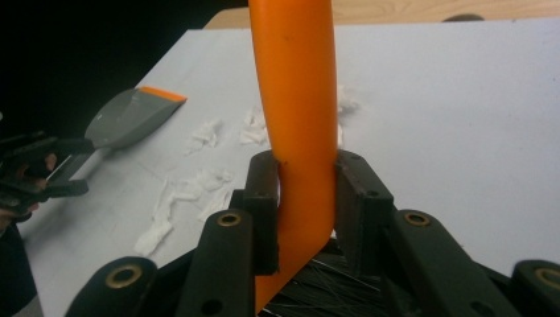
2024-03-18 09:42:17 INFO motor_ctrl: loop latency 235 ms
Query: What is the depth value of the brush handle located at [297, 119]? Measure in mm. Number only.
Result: 88
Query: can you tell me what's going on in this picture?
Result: a gripper is holding an orange-handled brush over a white table with scraps of crumpled white paper, while a second gripper on the left holds a grey dustpan.
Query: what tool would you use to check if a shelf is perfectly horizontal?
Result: a spirit level
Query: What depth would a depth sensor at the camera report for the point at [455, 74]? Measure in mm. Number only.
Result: 258
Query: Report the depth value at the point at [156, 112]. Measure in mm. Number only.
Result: 454
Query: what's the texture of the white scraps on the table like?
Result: crumpled and torn
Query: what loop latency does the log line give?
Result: 235 ms
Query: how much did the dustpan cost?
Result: can't tell from the photo
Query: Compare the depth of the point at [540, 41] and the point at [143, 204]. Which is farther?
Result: point at [143, 204]
